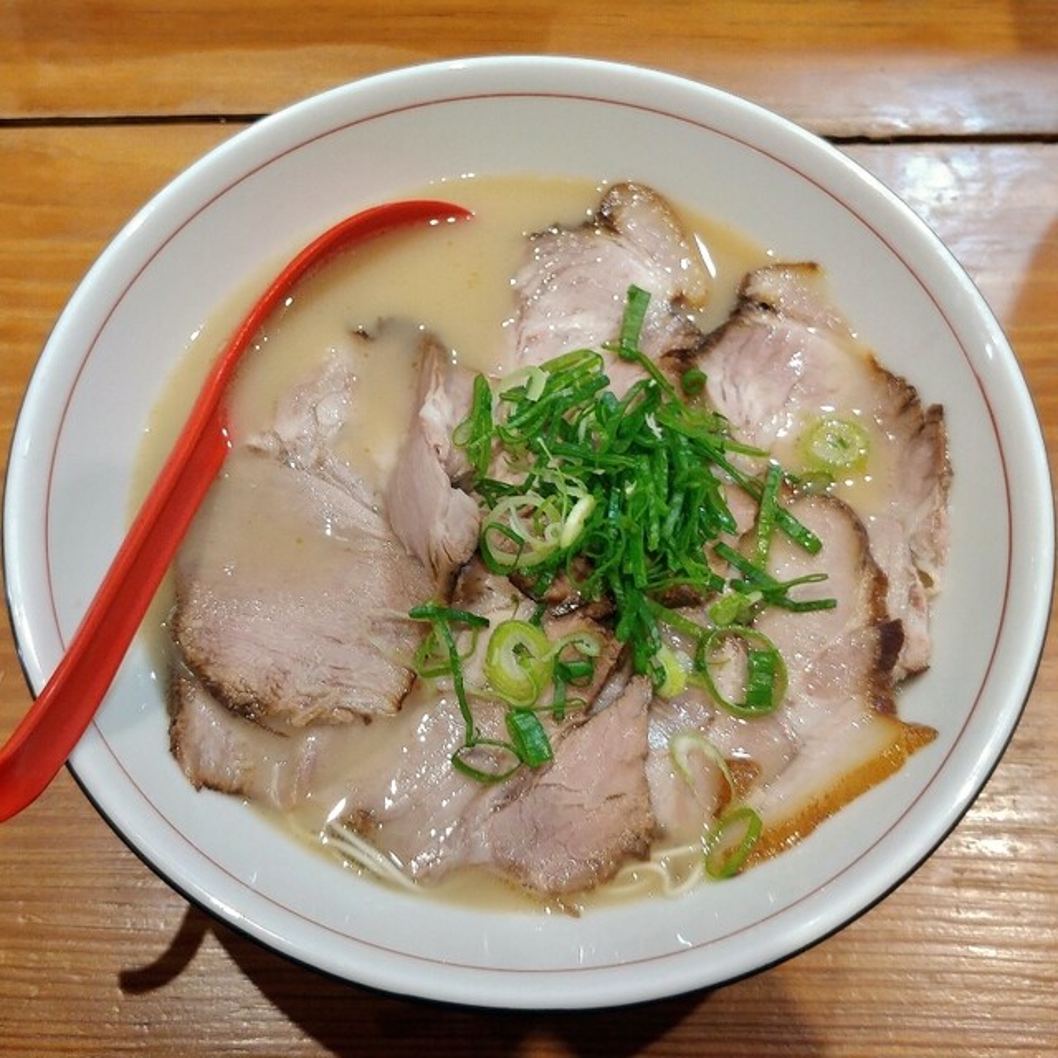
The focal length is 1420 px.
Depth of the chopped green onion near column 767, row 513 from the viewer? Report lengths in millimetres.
283
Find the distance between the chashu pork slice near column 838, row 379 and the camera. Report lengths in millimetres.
298
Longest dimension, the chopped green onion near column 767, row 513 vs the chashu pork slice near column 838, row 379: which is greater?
chashu pork slice
